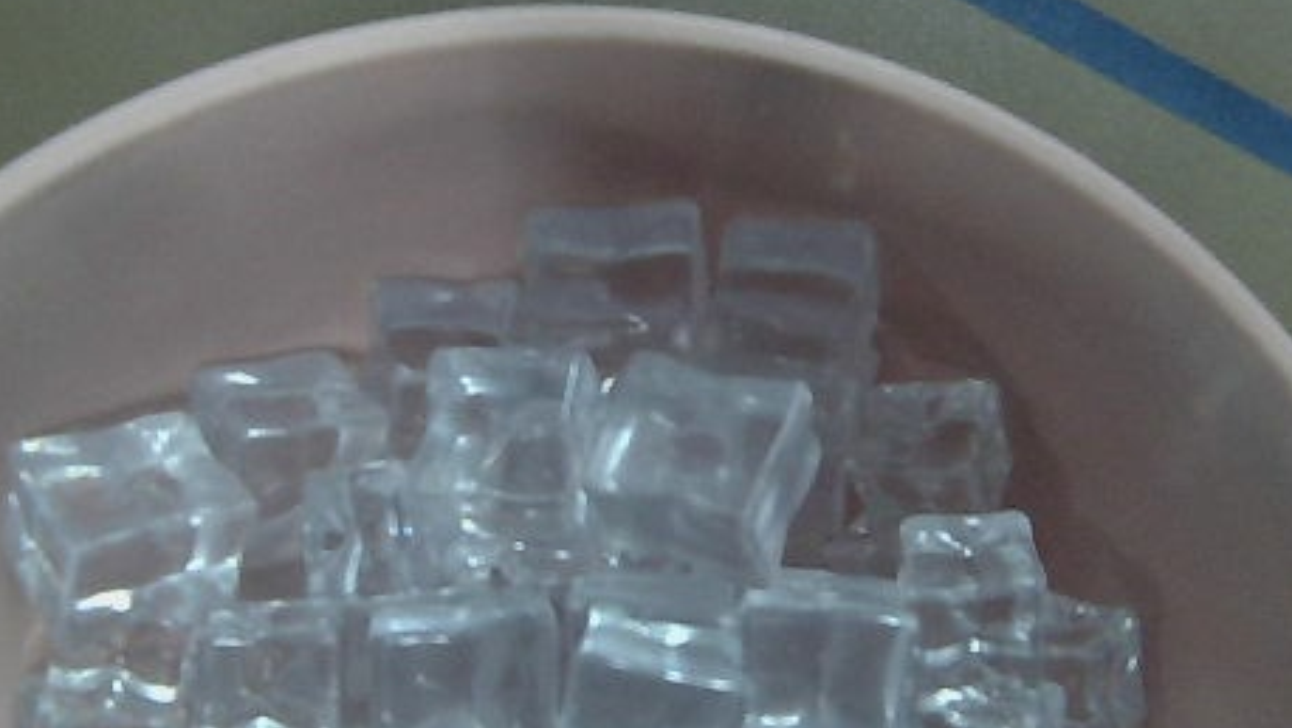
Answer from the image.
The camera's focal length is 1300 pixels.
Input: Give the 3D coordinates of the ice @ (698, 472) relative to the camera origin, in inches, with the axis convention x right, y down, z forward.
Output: (0.2, 0.3, 6.5)
